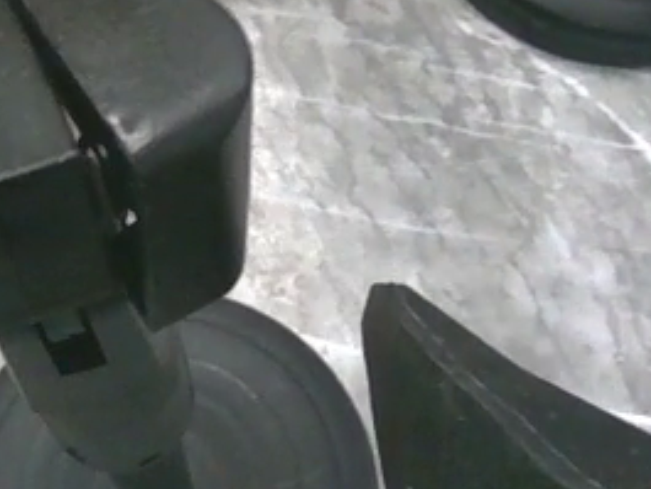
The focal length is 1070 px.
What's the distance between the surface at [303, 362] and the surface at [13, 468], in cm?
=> 8.1cm
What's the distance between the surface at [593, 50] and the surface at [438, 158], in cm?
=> 5.8cm
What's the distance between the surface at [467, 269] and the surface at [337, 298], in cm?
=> 3.8cm
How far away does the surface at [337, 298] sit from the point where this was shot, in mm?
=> 303mm
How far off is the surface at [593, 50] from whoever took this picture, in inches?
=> 13.1in
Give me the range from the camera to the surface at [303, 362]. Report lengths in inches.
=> 11.3in
